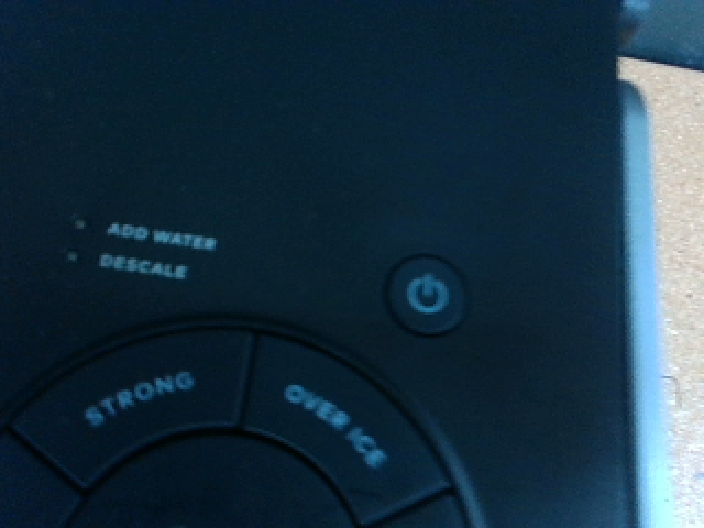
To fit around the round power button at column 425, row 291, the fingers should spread 11 mm.
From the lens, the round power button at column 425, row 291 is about 99 mm away.
